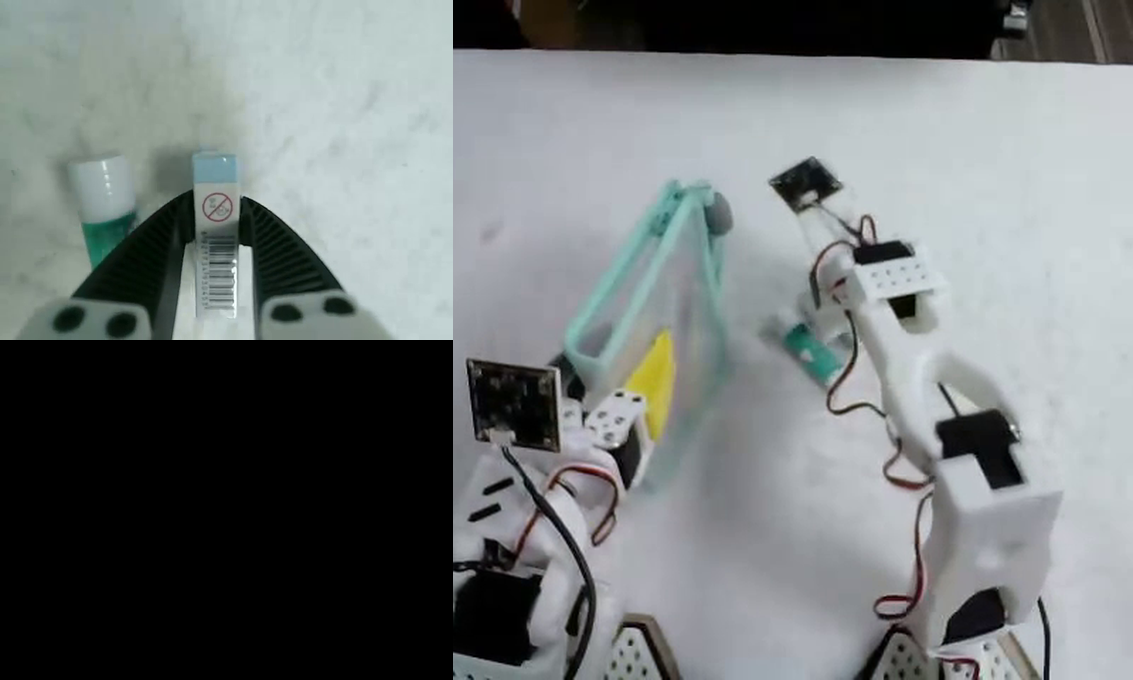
In this image, the depth of the white cap located at (107,206) is roughly 6 inches.
The 3D distance between the spot at pixel (59,239) and the spot at pixel (374,210) comes to 6 inches.
From where the picture was taken, the spot at pixel (59,239) is about 6 inches away.
A string stretched from the white cap located at (107,206) to the spot at pixel (273,261) would measure 3 inches.
